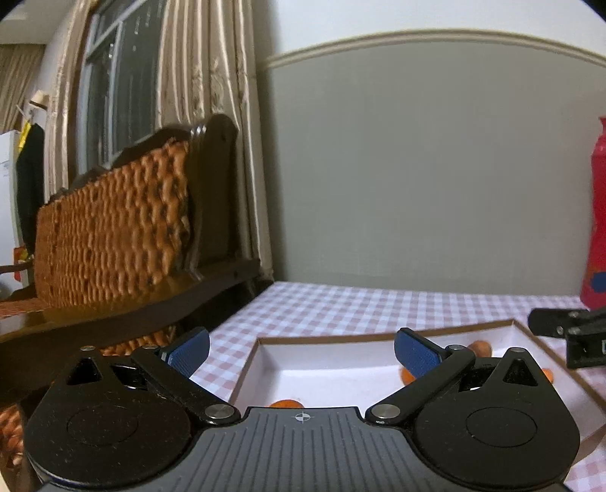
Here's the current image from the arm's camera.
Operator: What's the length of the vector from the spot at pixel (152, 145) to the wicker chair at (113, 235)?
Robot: About 0.265m.
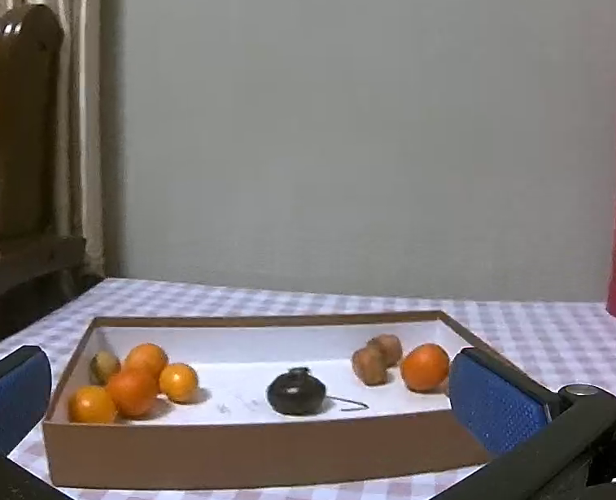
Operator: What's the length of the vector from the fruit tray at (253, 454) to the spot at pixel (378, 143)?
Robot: About 0.538m.
